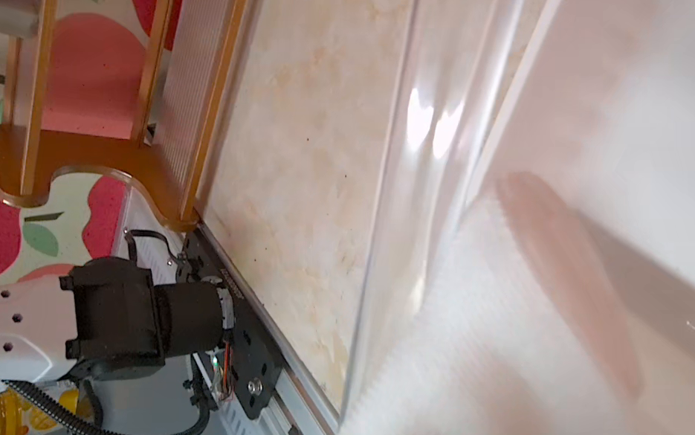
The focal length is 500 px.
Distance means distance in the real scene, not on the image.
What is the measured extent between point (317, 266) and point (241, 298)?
4.38 inches

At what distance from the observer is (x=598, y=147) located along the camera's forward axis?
0.230m

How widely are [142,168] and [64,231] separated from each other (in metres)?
0.206

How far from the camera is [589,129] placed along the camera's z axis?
23.2 centimetres

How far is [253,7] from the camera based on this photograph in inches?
18.10

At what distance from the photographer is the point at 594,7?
0.193 m

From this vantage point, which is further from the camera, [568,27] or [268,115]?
[268,115]

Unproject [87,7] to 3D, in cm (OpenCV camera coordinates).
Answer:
(-29.9, -22.5, 57.3)

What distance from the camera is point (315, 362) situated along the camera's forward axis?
0.384 meters

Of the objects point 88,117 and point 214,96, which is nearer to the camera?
point 214,96

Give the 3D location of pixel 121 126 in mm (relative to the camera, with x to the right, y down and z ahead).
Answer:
(-295, -112, 652)

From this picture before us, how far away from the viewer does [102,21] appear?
1.932 feet

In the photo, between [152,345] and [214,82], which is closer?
[152,345]

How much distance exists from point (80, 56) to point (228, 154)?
0.839 ft

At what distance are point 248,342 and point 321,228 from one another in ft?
0.433

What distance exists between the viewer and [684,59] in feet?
0.674

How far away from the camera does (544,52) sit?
7.40 inches
